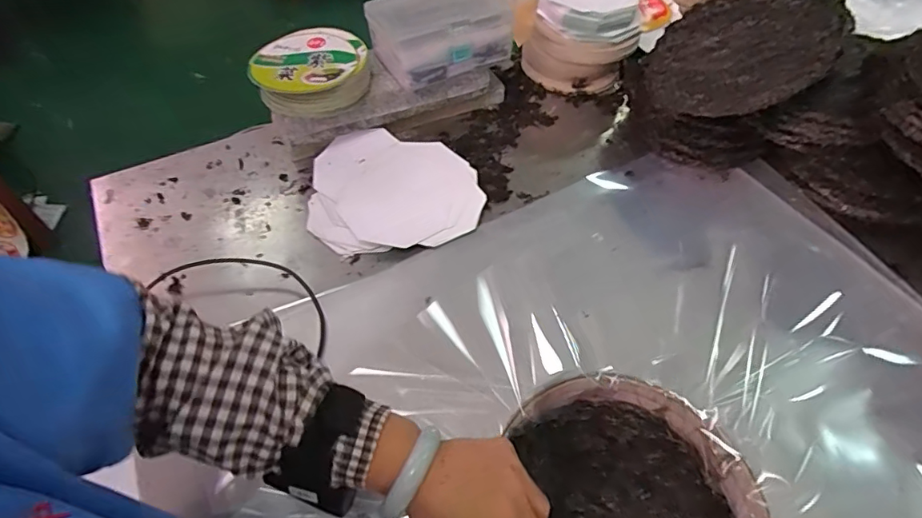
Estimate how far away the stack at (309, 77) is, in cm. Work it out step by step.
Edge pixels: (247, 72), (370, 72)
True span ≈ 16.3 cm
Span in pixels = 370 - 247 = 123 px
Focal length ≈ 520 px
Distance = focal length · true span / span in pixels = 520 · 16.3 / 123 = 68.9 cm
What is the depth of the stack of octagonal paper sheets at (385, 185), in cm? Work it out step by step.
Edge pixels: (308, 200), (487, 198)
True span ≈ 23.6 cm
Span in pixels = √((487 - 308)² + (200 - 198)²) = 179 px
Distance = focal length · true span / span in pixels = 520 · 23.6 / 179 = 68.6 cm
